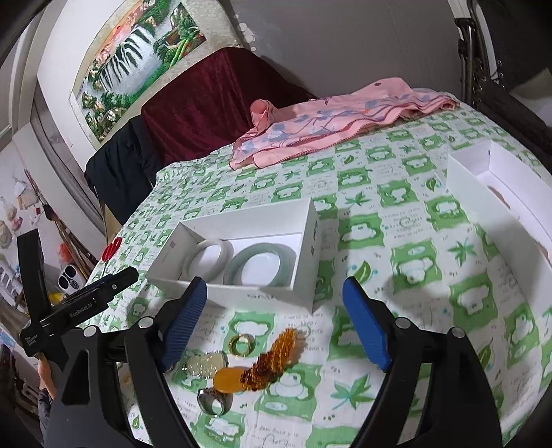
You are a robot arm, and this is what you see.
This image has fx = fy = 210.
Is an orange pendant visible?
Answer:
yes
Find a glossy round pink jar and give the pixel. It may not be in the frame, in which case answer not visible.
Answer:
not visible
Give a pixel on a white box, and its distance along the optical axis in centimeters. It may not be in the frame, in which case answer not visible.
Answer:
307,238, 16.8 centimetres
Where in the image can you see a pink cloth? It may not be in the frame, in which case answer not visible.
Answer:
328,128
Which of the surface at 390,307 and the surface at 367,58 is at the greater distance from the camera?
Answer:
surface at 367,58
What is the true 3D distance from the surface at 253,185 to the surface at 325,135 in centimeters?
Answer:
15.9
